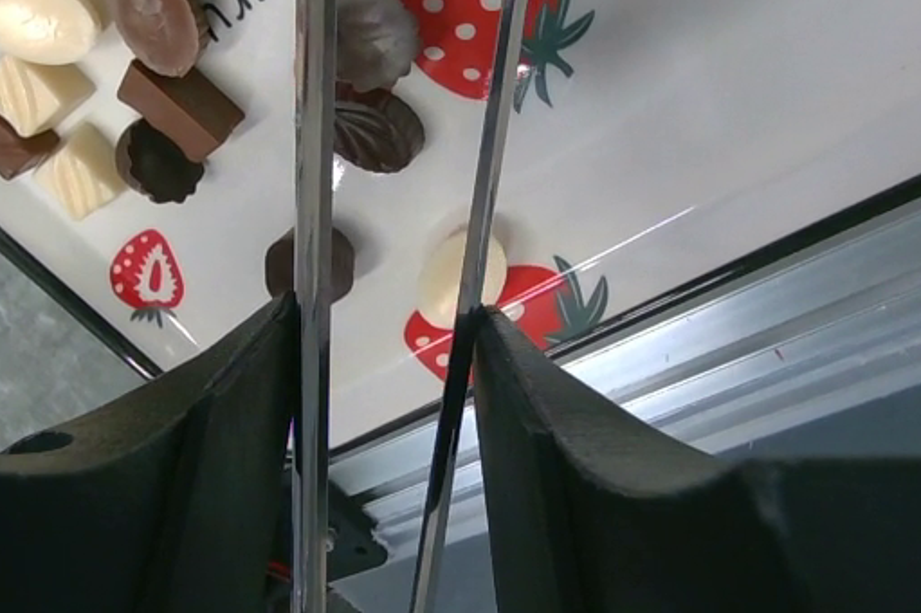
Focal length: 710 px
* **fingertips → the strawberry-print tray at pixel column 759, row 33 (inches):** 5.3
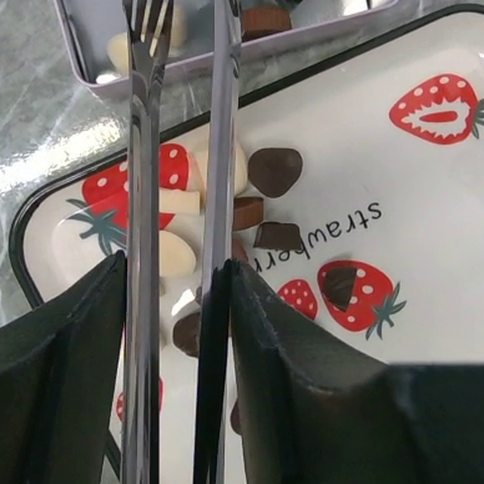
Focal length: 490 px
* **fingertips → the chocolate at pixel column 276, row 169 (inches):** 6.6
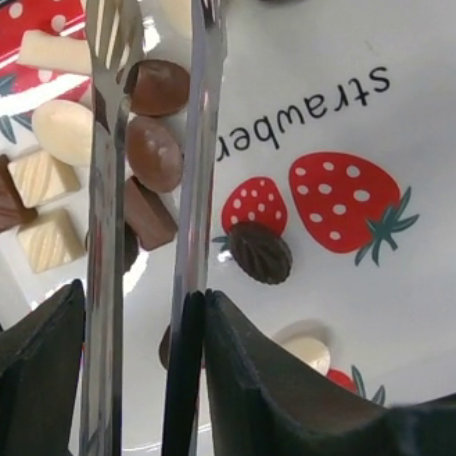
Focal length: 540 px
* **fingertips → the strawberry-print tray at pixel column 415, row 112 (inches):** 6.7
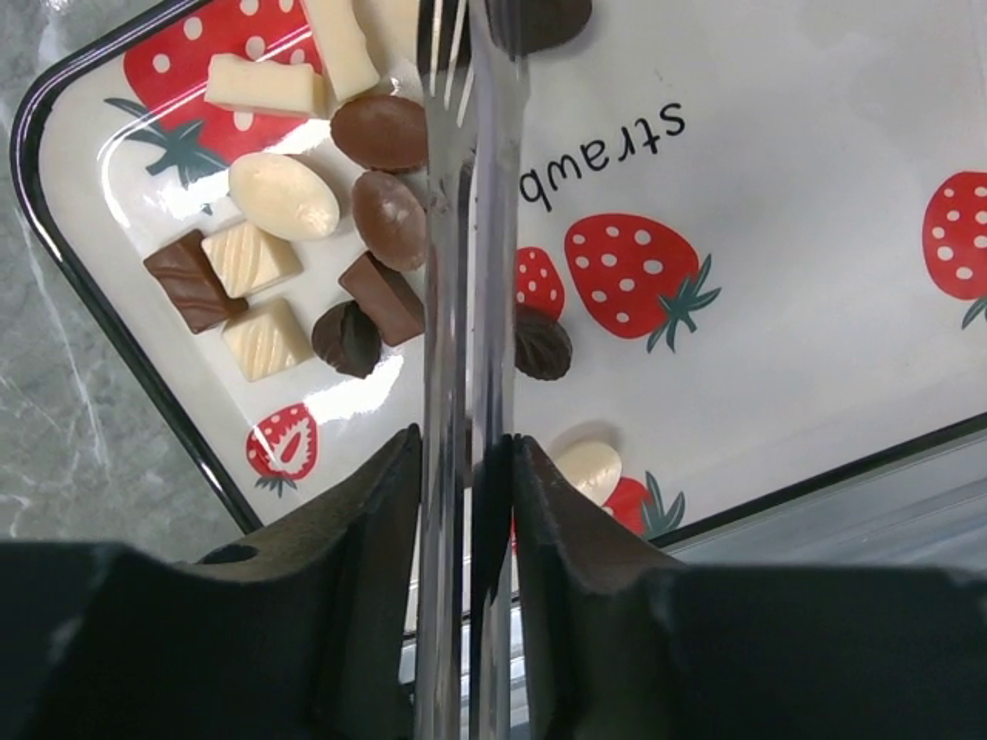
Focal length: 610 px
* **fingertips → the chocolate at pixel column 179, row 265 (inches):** 5.6
